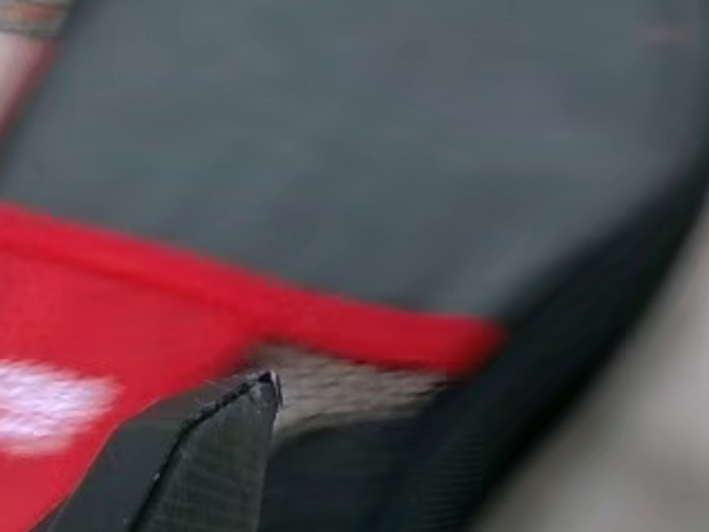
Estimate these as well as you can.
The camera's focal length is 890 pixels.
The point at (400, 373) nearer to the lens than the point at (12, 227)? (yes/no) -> yes
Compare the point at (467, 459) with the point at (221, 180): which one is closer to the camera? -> point at (467, 459)
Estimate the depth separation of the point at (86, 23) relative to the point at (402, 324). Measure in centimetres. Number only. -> 8.3
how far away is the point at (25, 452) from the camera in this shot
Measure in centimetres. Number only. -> 16.9
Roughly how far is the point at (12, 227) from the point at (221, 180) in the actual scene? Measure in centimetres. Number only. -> 4.7
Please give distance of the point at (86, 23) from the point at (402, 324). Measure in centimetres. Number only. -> 14.0
